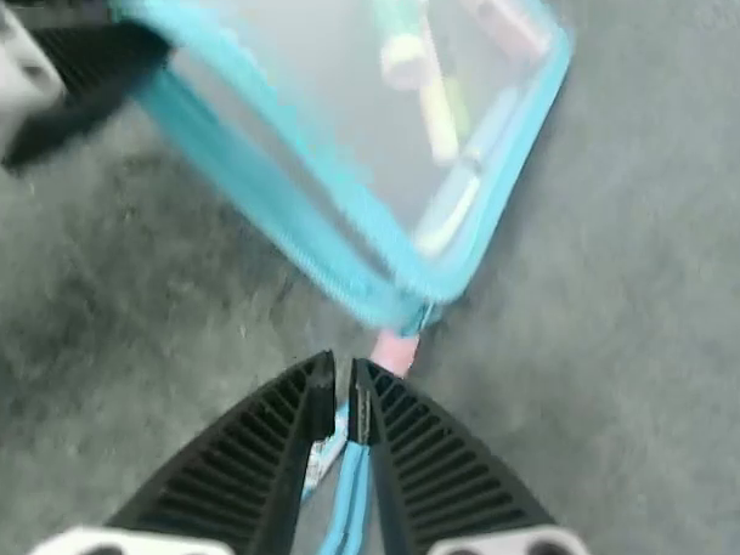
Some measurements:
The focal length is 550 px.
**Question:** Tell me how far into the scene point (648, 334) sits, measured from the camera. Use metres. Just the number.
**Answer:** 0.269

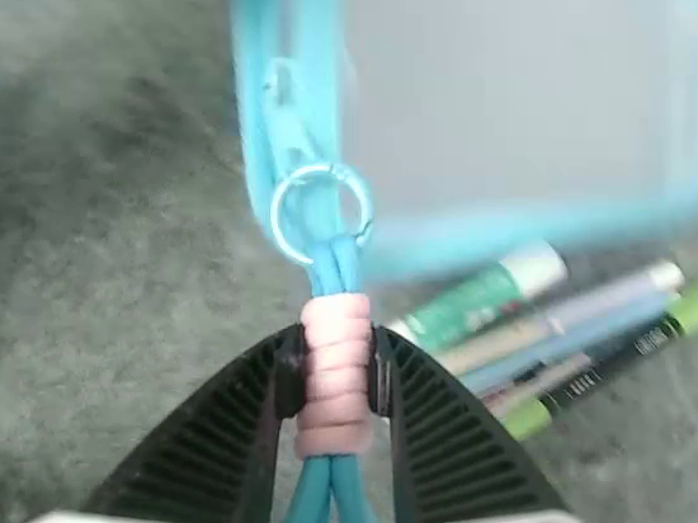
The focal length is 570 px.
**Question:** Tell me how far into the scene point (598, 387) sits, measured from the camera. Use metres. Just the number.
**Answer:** 0.257

